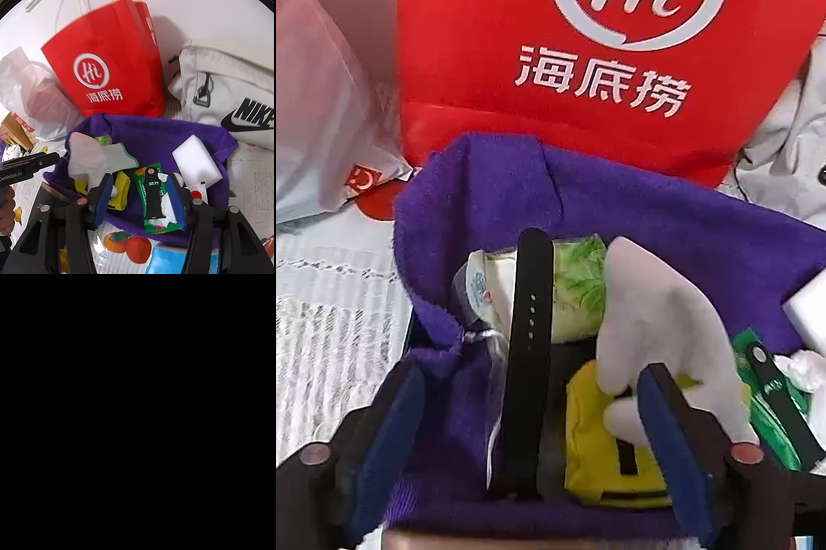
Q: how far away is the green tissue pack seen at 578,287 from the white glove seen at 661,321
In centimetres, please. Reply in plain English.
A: The green tissue pack seen at 578,287 lies at a distance from the white glove seen at 661,321 of about 7.8 centimeters.
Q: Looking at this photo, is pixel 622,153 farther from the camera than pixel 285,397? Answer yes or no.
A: yes
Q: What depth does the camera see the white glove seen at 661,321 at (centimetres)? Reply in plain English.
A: Relative to the camera, the white glove seen at 661,321 sits at a depth of 14.4 centimeters.
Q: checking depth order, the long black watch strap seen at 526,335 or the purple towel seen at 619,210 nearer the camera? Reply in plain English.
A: Of the long black watch strap seen at 526,335 and the purple towel seen at 619,210, nearest the camera position is the long black watch strap.
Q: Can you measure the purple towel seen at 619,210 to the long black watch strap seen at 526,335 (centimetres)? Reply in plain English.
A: The actual distance between the purple towel seen at 619,210 and the long black watch strap seen at 526,335 is close to 12.4 centimeters.
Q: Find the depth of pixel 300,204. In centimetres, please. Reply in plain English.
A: From where the picture was taken, pixel 300,204 is about 20.4 centimeters away.
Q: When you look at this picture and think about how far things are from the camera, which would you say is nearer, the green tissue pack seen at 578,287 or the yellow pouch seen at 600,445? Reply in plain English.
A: Out of the green tissue pack seen at 578,287 and the yellow pouch seen at 600,445, closest to the camera is the yellow pouch.
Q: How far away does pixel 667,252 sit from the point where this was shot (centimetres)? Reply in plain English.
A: Pixel 667,252 appears at a camera distance of 27.8 centimeters.
